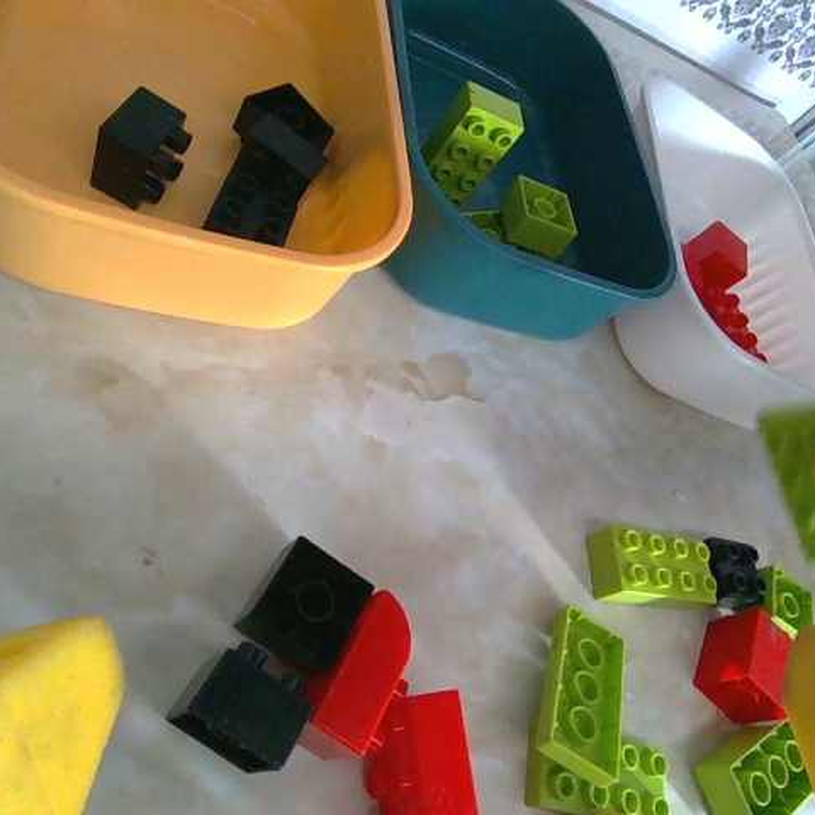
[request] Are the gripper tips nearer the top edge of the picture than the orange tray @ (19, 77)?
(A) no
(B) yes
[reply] (A)
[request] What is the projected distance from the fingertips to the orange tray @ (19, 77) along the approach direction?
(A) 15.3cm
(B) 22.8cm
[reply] (B)
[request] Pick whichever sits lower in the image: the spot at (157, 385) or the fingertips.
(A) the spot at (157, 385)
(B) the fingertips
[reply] (B)
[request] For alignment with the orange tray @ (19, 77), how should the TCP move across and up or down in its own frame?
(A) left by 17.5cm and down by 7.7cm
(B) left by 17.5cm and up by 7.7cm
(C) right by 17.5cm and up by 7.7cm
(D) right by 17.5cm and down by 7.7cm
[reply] (B)
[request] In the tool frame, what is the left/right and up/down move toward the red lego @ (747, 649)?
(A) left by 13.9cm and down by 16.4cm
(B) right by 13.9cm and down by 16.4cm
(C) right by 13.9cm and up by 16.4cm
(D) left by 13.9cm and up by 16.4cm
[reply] (B)
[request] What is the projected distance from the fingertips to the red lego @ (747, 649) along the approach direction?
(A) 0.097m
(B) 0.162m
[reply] (B)
